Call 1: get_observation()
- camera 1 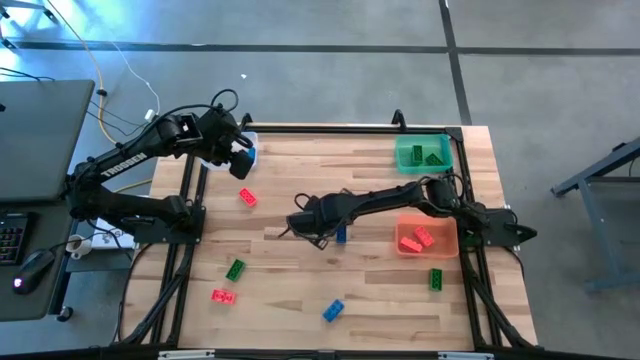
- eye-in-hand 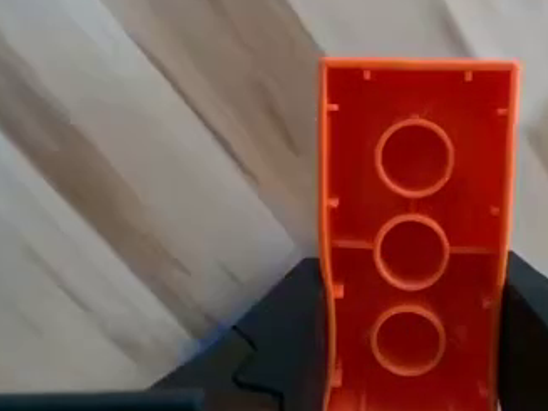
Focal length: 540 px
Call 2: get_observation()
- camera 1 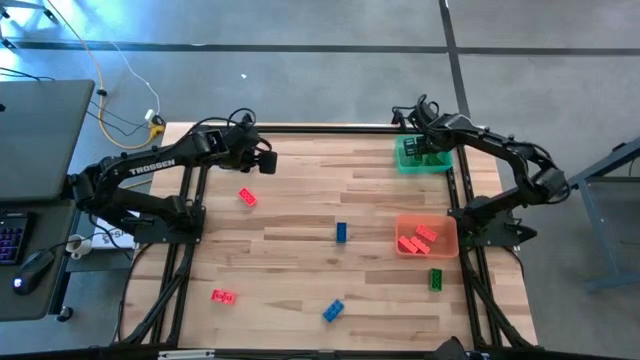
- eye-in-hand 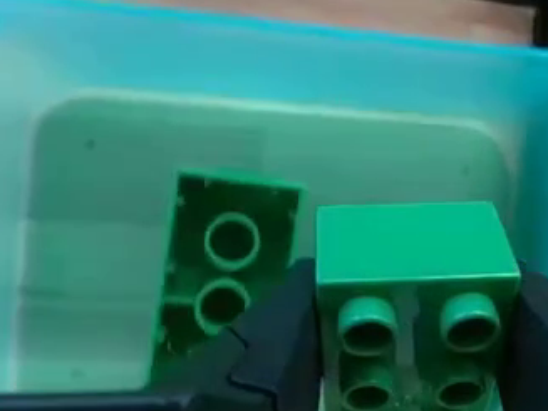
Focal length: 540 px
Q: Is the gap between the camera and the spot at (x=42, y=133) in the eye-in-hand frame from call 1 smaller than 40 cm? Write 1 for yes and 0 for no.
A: 1
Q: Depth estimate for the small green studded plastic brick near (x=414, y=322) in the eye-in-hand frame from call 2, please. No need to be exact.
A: ~9 cm
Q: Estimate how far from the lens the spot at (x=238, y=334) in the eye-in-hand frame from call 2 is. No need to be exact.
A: ~7 cm
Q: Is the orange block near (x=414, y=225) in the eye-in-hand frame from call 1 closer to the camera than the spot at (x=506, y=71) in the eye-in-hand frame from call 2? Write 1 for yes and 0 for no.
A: 1
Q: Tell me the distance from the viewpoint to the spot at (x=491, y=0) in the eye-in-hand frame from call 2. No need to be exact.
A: ~20 cm
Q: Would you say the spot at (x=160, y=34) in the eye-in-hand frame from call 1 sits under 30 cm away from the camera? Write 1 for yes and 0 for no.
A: 1
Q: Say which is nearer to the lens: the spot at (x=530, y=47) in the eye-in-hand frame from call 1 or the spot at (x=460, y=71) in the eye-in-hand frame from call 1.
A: the spot at (x=460, y=71) in the eye-in-hand frame from call 1
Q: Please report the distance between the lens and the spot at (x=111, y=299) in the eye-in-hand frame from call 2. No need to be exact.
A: ~19 cm
